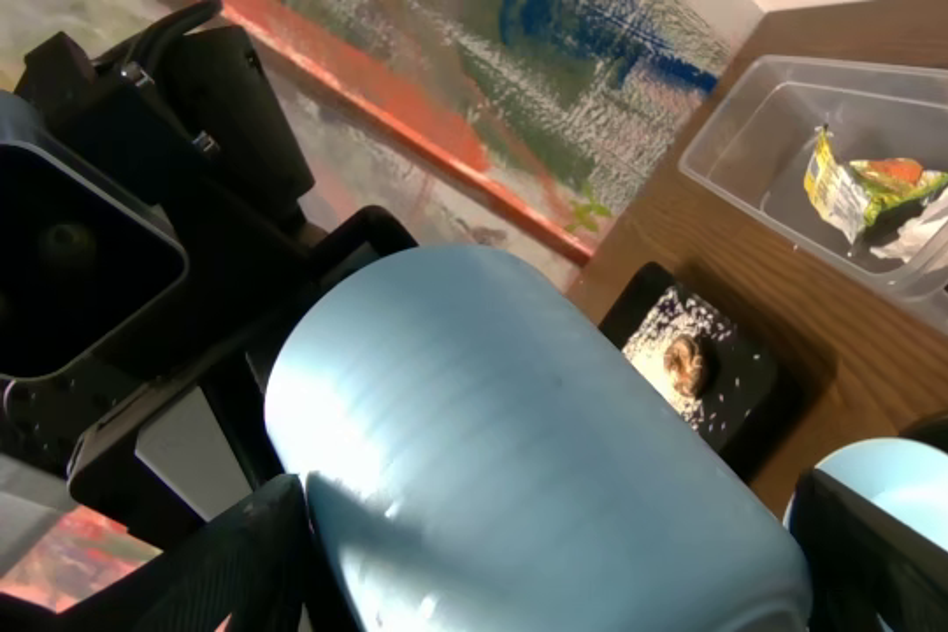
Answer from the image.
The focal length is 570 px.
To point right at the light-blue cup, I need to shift 0.2 inches to the left and 0.5 inches up.
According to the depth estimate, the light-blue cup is 3.2 inches from the camera.
